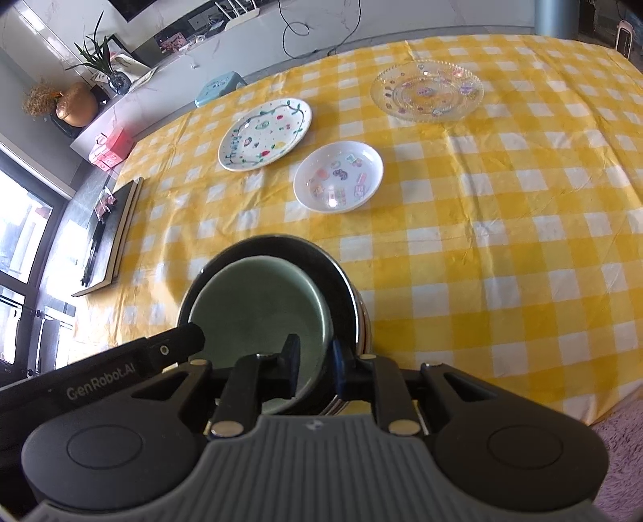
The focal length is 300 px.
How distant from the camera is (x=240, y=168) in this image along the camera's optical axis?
0.364 meters

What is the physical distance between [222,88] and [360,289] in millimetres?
1237

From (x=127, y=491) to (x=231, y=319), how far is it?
147mm

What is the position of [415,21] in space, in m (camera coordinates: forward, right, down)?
(1.016, 0.475, -1.196)

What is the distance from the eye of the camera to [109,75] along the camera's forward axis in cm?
124.0

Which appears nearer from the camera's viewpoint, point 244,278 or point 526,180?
point 244,278

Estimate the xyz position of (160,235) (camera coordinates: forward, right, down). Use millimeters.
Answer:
(396, -227, -52)

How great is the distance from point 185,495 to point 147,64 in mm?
2204

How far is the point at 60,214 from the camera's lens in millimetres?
1778

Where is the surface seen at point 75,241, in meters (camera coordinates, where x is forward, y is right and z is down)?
(1.579, -1.665, -0.203)

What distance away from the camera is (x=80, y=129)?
1527 millimetres

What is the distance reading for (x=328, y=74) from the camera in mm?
414

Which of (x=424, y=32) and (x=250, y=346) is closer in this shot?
(x=250, y=346)

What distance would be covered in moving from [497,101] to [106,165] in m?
2.124

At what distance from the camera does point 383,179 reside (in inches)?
11.65

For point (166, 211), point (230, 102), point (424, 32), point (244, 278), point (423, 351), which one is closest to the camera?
point (244, 278)

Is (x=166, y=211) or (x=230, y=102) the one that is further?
(x=230, y=102)

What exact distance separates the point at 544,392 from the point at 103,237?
629mm

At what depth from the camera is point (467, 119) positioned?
289mm

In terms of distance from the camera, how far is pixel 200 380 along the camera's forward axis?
76 mm

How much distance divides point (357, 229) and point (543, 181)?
0.671 ft

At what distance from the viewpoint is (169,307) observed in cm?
33.2

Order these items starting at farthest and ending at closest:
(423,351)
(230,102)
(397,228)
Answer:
(230,102)
(397,228)
(423,351)
